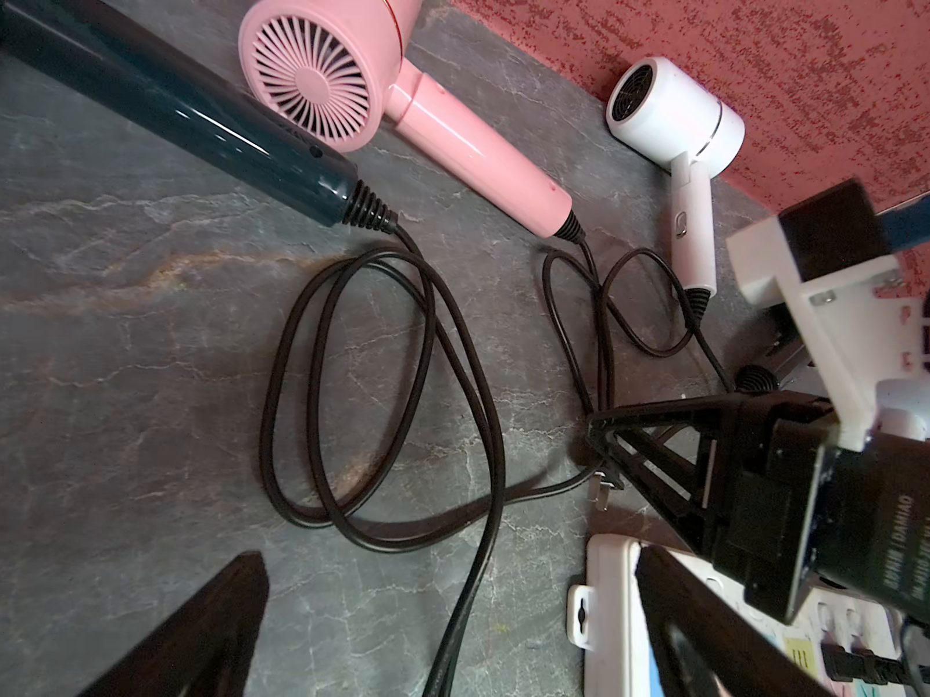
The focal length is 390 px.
Relative to where the gripper currently aims, the white blow dryer at (666, 117) lies 18.9cm to the right and 10.0cm up.
The remaining forward travel before the fingers are even with the white blow dryer at (666, 117) is 32.8cm.
